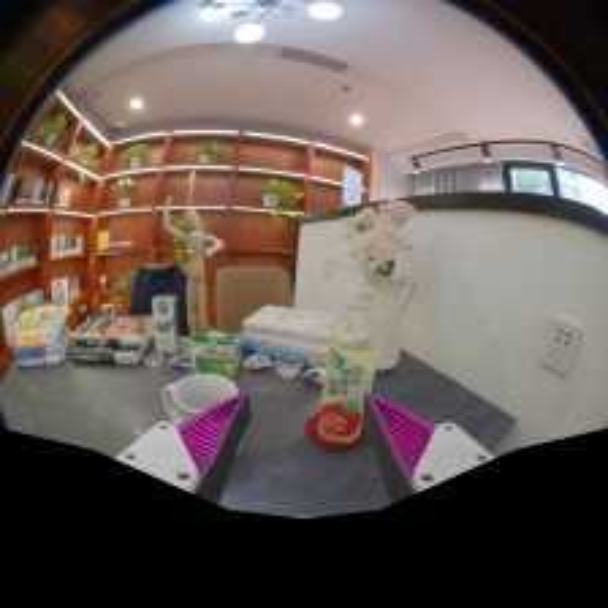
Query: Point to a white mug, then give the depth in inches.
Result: (x=196, y=397), 10.2 inches
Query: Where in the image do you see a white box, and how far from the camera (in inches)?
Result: (x=283, y=332), 20.2 inches
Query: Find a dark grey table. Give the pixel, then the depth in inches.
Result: (x=299, y=468), 9.5 inches
